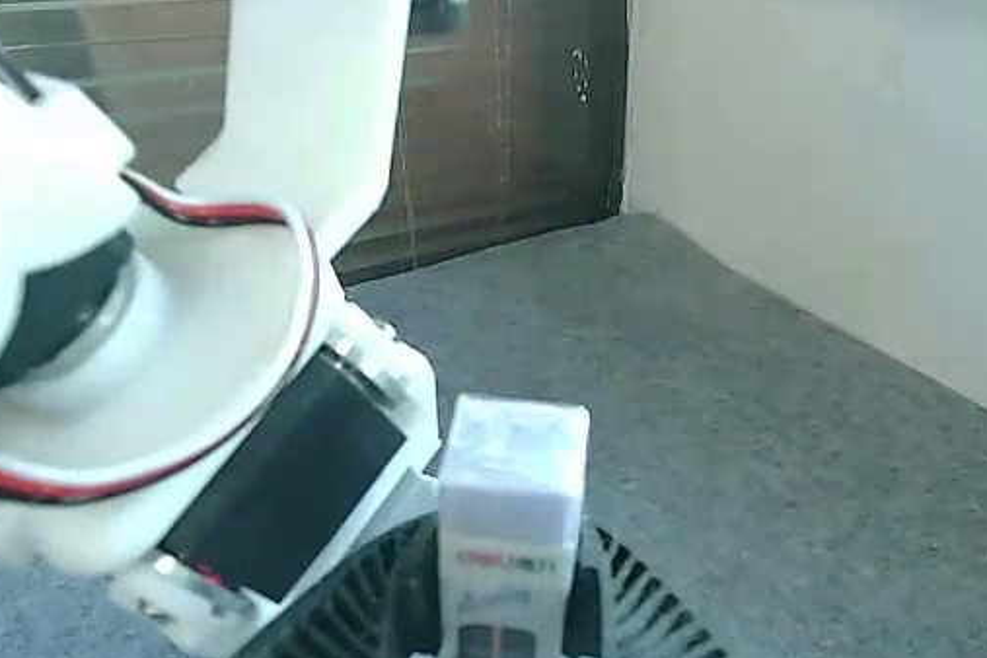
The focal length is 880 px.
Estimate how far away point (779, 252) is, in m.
0.647
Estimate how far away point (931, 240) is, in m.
0.536
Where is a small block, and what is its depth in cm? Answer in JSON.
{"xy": [509, 489], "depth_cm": 10.5}
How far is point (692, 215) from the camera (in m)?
0.724
